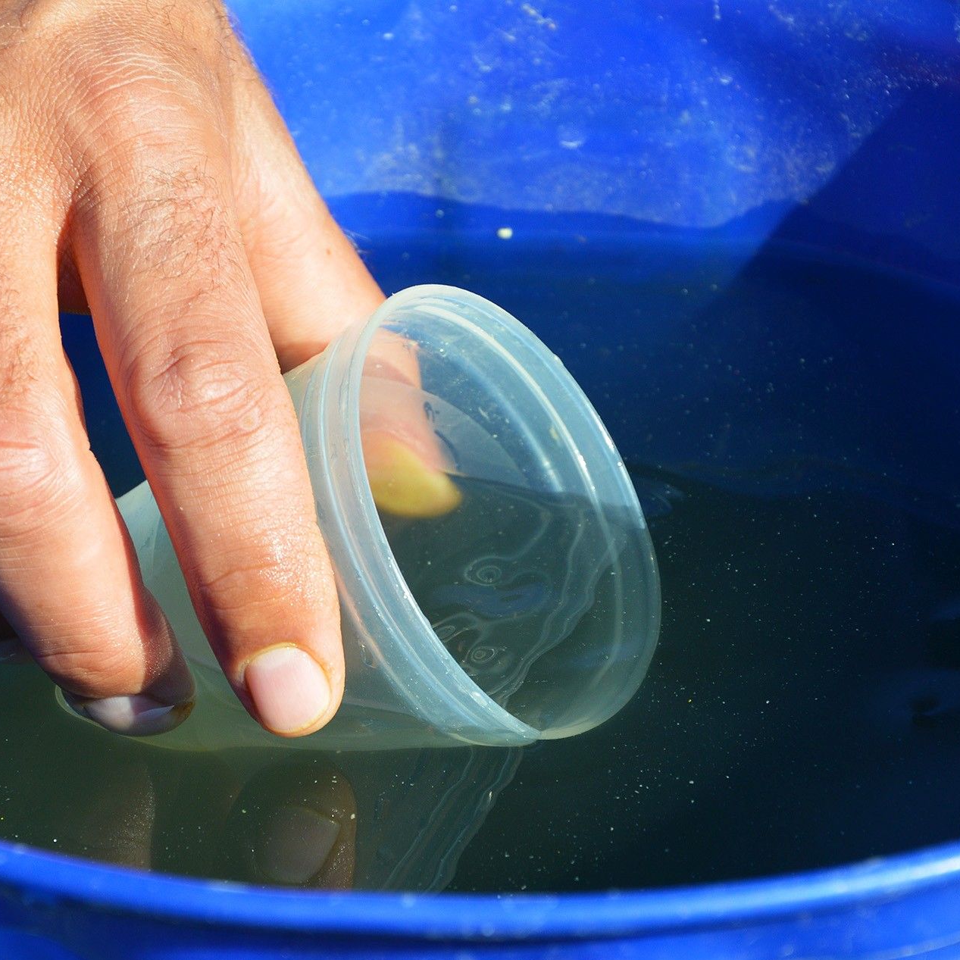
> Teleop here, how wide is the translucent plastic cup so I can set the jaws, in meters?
Looks like 0.075 meters.
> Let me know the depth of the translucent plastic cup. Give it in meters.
Roughly 0.288 meters.
